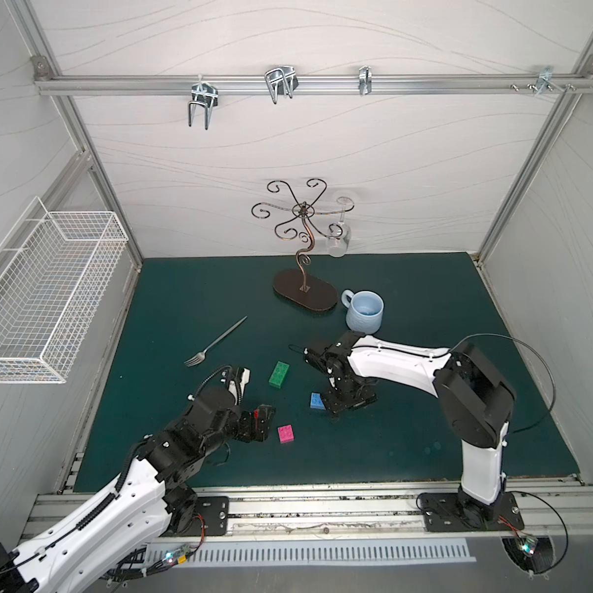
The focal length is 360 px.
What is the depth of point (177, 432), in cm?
63.0
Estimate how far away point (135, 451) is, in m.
0.564
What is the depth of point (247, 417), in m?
0.712
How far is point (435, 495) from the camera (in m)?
0.780
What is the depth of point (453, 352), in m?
0.536
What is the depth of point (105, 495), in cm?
50.1
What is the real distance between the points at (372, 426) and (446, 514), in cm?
22.6
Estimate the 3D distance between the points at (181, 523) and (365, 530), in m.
0.371
